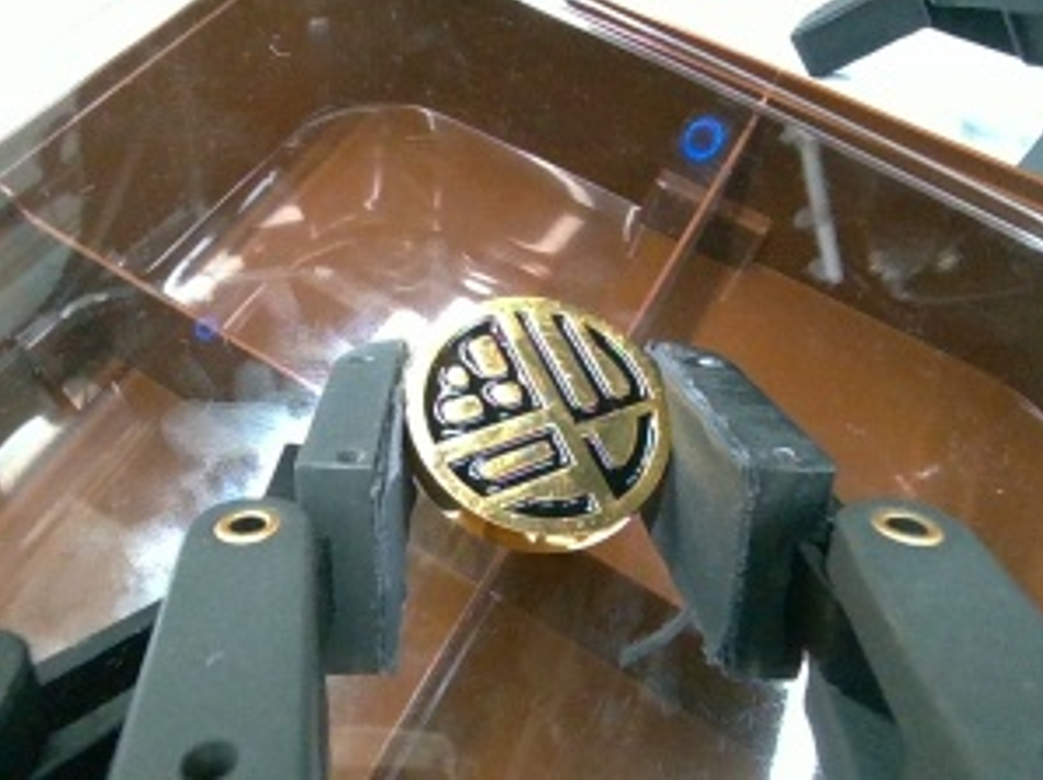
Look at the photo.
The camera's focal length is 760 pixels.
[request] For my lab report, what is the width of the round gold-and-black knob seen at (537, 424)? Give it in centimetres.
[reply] 3.2 cm
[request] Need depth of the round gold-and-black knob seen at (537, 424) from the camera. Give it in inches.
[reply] 3.6 in
